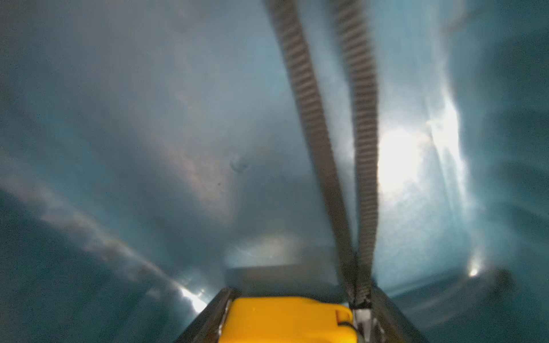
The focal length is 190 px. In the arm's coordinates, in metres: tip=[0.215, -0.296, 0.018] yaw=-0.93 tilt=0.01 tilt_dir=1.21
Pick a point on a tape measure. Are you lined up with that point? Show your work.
Tape measure: at (288, 320)
Where the gripper would land: (286, 289)
Offset right in the image ≈ 0.001 m
Offset up in the image ≈ 0.007 m (as if seen from straight overhead; perspective puts the point's pixel below the landing spot)
Image right, in the arm's axes = (cos(yaw), sin(yaw)) = (cos(-0.93), sin(-0.93)) = (0.598, -0.802)
Image up, in the arm's axes = (-sin(yaw), cos(yaw)) = (0.802, 0.598)
Move = offset right × image right + offset up × image up = 0.001 × (0.598, -0.802) + 0.007 × (0.802, 0.598) = (0.006, 0.003) m
Target = tip + move = (0.215, -0.296) + (0.006, 0.003) = (0.221, -0.293) m
Distance to move = √(0.006² + 0.003²) = 0.007 m
Lined up (within 0.02 m)? 0.007 < 0.02, so yes
